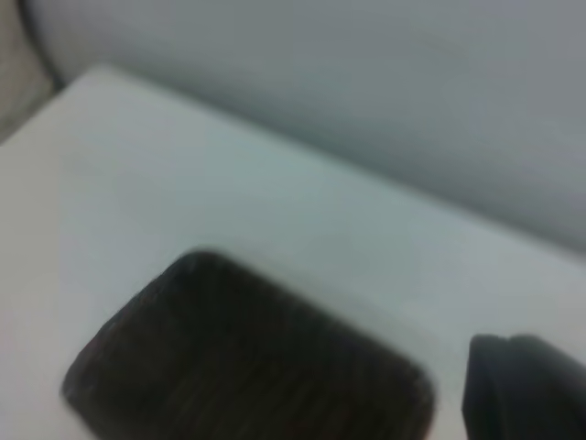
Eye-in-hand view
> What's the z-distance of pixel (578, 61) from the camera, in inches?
21.4 inches
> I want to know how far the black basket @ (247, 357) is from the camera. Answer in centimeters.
60.1 centimeters
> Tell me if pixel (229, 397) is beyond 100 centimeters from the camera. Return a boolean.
false
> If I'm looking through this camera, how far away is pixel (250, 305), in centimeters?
61.4 centimeters
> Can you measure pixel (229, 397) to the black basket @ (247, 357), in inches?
1.8 inches
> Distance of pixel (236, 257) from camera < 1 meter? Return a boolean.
true
